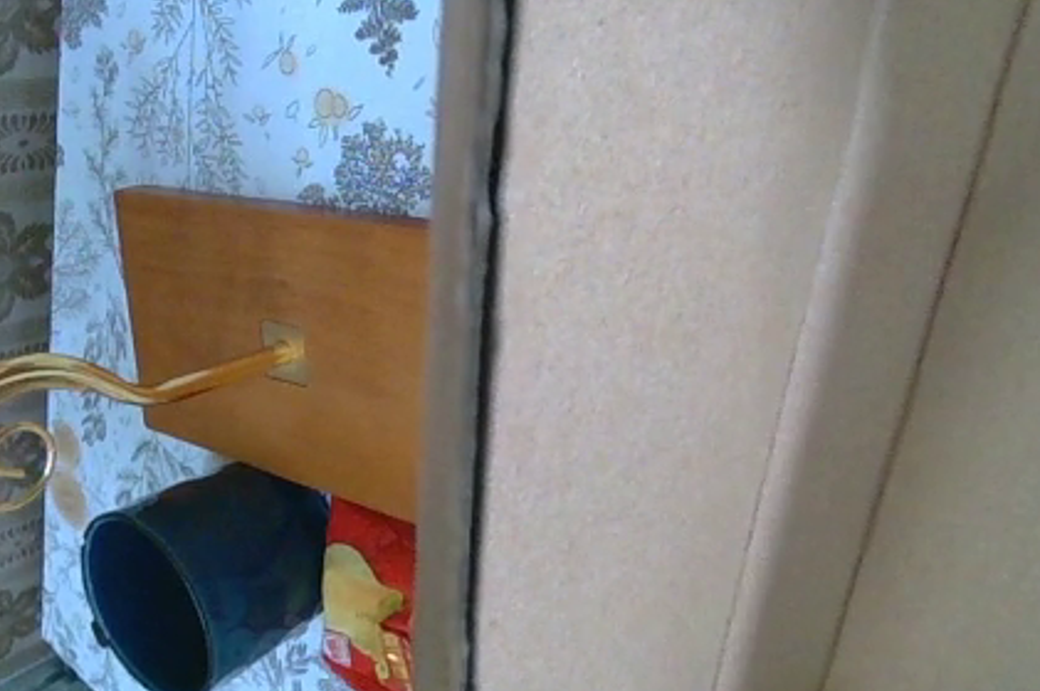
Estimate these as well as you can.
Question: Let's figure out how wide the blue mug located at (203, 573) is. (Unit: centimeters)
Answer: Best guess: 8.1 cm.

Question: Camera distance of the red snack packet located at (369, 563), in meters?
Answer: The depth is 0.394 m.

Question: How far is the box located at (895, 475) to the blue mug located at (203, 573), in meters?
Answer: Roughly 0.252 m.

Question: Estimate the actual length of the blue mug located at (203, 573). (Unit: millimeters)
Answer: Approximately 115 mm.

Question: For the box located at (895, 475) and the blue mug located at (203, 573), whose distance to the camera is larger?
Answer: Looks like the blue mug.

